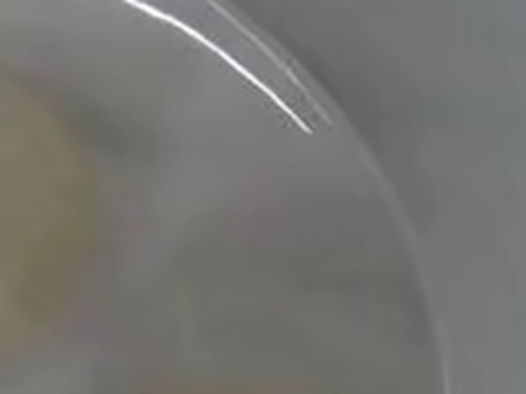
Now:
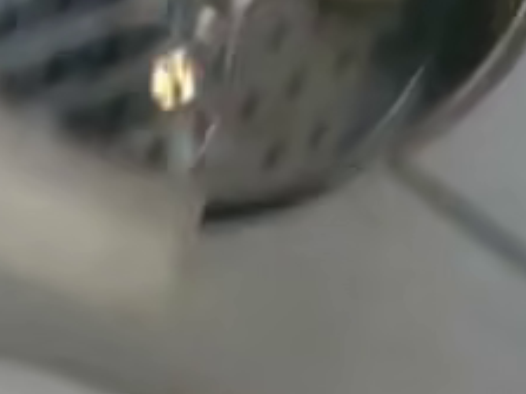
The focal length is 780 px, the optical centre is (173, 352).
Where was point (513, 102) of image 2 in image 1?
out of view
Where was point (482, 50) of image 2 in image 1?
out of view
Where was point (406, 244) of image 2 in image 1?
out of view
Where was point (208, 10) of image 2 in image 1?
out of view
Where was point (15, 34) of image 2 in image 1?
out of view
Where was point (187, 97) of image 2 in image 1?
out of view
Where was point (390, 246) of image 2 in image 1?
out of view
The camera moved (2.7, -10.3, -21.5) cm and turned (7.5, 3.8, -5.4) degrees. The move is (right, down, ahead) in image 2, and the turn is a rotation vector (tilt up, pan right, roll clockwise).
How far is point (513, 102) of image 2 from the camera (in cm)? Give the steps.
In image 1: out of view, so can't triangulate
Estimated depth: about 53.6 cm
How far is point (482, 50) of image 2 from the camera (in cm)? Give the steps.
In image 1: out of view, so can't triangulate
Estimated depth: about 28.5 cm
